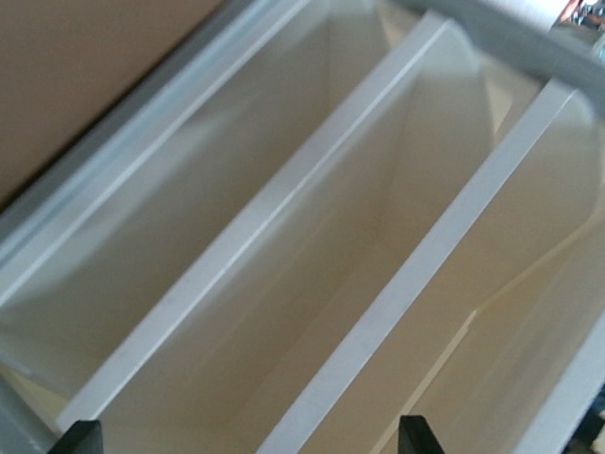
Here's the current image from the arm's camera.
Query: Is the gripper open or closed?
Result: Open
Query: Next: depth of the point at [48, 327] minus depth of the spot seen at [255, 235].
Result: approximately 0.046 meters
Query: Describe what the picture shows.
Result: A tilted close-up shows empty, pale plastic compartments with light-coloured front edges and a grey frame, with two dark gripper tips at the bottom.
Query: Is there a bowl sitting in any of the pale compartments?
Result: No, there is no bowl in the compartments.
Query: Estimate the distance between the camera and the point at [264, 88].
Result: approximately 0.270 meters
